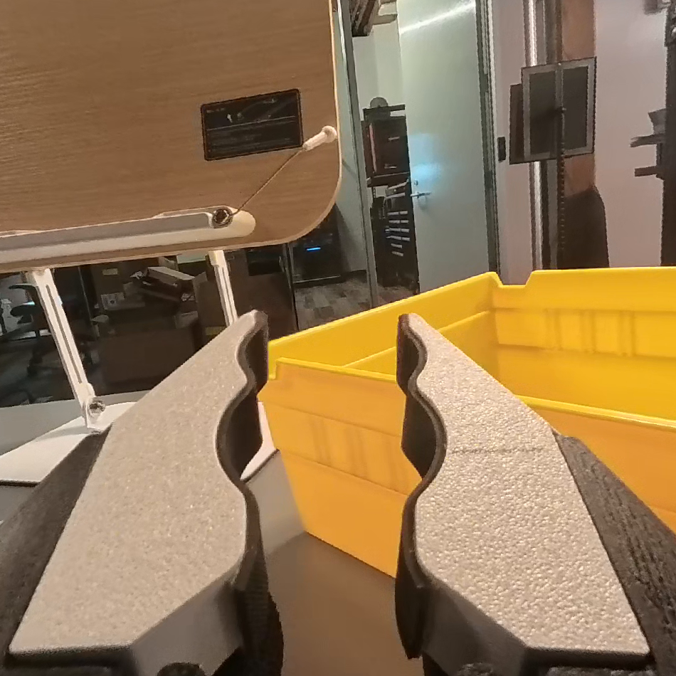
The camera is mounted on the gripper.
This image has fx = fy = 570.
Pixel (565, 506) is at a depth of 8cm.
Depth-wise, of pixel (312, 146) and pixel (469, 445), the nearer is pixel (469, 445).
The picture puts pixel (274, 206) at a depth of 39cm.
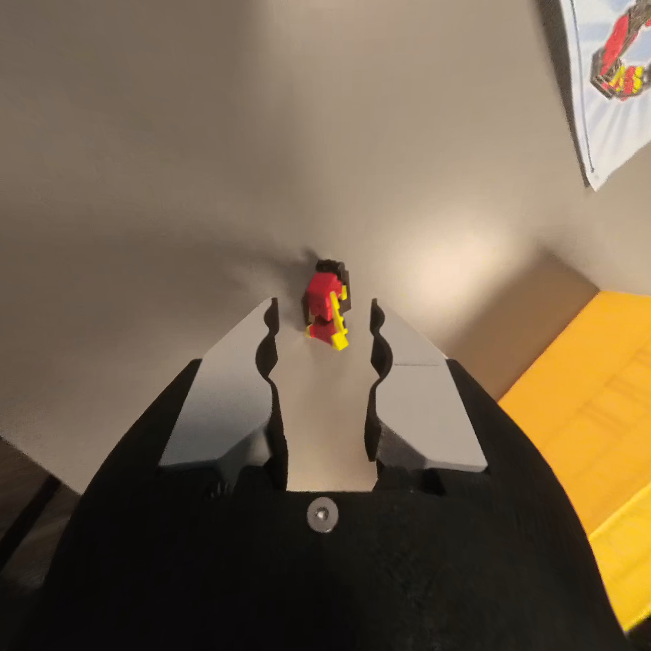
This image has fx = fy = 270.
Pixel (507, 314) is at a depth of 21cm.
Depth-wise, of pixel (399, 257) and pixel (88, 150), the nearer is pixel (88, 150).
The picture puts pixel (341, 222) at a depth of 16cm.
